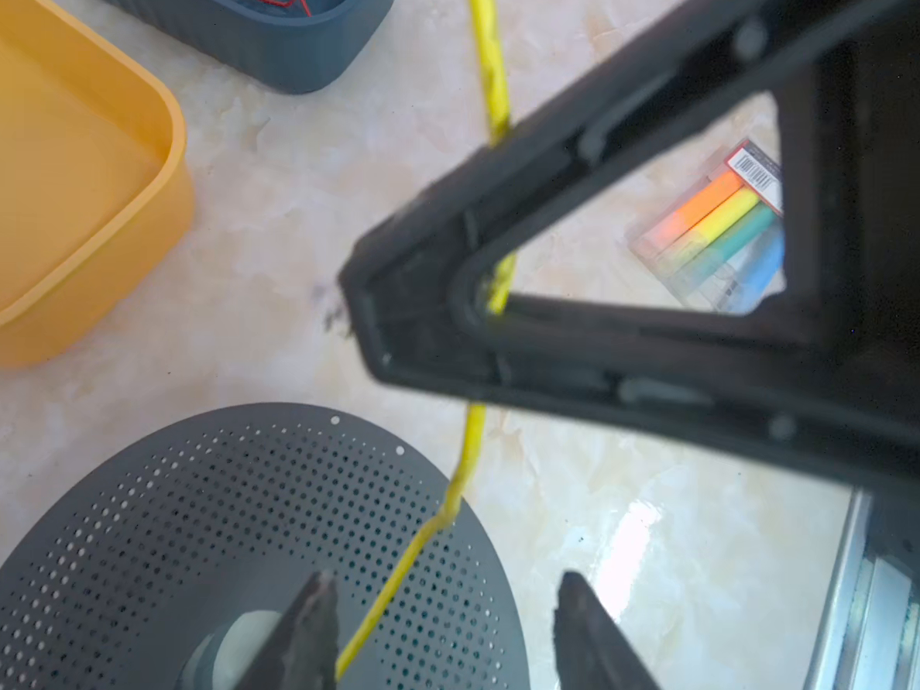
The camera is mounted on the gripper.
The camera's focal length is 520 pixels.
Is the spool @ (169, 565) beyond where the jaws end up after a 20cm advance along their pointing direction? No
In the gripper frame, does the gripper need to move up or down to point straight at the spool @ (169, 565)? Down
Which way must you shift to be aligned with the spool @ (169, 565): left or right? Left
